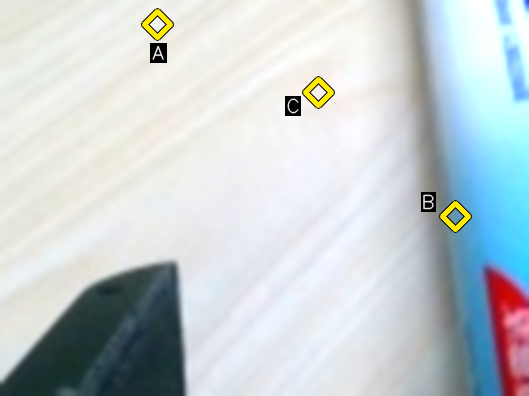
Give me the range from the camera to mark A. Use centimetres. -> 21.9
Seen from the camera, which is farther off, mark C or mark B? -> mark C
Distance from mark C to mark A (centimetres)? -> 4.7
